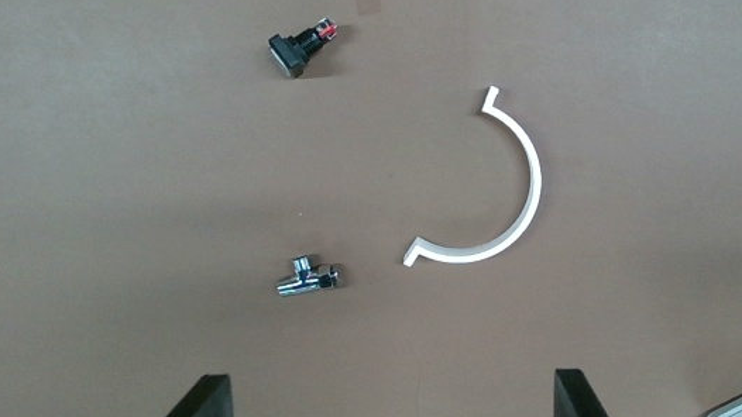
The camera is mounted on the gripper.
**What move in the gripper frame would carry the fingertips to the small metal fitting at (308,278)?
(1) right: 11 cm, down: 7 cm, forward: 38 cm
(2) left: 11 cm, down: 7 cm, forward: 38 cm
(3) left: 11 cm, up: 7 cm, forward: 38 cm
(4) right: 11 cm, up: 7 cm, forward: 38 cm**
2

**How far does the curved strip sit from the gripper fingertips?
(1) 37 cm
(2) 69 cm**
1

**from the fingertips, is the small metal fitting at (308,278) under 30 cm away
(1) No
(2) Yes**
1

